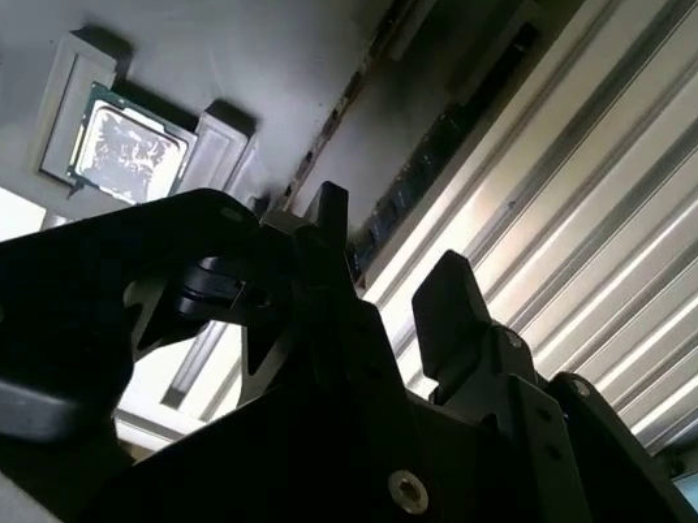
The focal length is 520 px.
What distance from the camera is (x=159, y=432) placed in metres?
0.282

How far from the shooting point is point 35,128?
0.182m

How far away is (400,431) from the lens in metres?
0.070

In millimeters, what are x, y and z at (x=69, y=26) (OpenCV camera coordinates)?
(-93, -78, 173)

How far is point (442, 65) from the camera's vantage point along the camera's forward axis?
0.572 feet

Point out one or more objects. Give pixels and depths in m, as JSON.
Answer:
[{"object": "thin dark green-blue ram stick", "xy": [447, 142], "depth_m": 0.174}]

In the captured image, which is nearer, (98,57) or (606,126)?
(98,57)

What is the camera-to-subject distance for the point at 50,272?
7.6 cm

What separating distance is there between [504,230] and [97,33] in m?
0.167

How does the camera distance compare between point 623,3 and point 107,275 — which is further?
point 623,3

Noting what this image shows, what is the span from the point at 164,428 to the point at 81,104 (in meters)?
0.177

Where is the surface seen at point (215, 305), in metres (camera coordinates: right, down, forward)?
(-0.025, 0.008, 0.100)

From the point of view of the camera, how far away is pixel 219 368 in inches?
10.12

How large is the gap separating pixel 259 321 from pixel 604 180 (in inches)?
6.29

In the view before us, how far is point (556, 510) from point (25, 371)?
69 millimetres

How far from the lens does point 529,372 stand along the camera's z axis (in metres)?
0.107

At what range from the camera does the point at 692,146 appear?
0.193 meters

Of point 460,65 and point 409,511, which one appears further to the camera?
point 460,65
